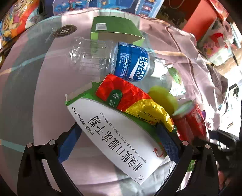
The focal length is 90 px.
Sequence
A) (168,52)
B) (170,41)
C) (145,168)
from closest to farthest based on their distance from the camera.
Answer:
1. (145,168)
2. (168,52)
3. (170,41)

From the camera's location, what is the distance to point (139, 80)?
0.14 metres

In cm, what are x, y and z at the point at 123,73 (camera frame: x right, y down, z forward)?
(0.7, -3.3, 12.2)

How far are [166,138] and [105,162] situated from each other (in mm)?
93

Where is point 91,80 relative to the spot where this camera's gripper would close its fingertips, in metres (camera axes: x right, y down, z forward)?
(-0.047, -0.065, 0.024)

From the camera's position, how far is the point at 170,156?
0.07 metres

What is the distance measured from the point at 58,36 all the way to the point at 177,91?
1.139ft

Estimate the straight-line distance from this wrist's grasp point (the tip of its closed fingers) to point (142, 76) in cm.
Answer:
7.5

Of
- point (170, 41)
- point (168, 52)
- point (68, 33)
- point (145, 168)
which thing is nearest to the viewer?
point (145, 168)

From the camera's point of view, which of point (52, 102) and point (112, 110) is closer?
point (112, 110)

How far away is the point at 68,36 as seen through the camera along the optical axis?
190 mm

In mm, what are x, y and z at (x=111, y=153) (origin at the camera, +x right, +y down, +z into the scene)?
(-7, 58, 85)

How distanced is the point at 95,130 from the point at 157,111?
0.07 m

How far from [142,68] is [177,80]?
101 mm

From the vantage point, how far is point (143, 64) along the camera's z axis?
0.396ft

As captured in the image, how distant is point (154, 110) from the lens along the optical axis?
99 mm

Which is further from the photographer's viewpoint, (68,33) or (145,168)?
(68,33)

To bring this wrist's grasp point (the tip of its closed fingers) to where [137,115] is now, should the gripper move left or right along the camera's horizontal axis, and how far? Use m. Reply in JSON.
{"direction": "right", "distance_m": 0.023}

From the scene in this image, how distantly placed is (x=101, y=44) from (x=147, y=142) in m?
0.14

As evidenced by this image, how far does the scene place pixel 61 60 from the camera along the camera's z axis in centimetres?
15.7

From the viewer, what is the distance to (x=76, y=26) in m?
0.22

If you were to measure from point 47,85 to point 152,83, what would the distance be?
8.11 inches

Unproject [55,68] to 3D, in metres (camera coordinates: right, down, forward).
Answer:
(-0.125, -0.058, 0.148)

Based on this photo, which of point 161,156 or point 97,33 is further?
point 97,33

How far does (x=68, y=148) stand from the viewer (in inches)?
2.87

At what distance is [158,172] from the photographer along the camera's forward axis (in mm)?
117

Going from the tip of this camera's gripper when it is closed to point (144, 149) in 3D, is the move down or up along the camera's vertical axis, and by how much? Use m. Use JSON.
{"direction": "down", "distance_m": 0.025}
